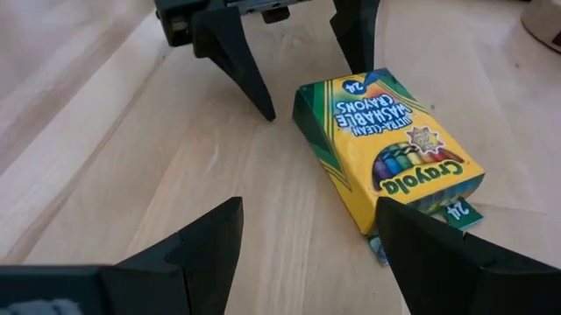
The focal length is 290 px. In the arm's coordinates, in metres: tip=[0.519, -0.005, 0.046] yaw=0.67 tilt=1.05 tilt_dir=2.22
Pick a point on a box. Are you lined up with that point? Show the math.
Box: at (390, 156)
Where the gripper would land, going straight down: (299, 254)
Gap right in the image ≈ 0.048 m
Gap up in the image ≈ 0.045 m
Image right, in the arm's axes = (cos(yaw), sin(yaw)) = (cos(0.67), sin(0.67)) = (0.784, 0.621)
Image up, in the arm's axes = (-sin(yaw), cos(yaw)) = (-0.621, 0.784)
Move = gap right × image right + gap up × image up = 0.048 × (0.784, 0.621) + 0.045 × (-0.621, 0.784) = (0.010, 0.065) m
New position = tip + move = (0.519, -0.005) + (0.010, 0.065) = (0.529, 0.060) m
Length of the move = √(0.010² + 0.065²) = 0.066 m
Lined up (within 0.02 m)? 0.066 ≥ 0.02, so no
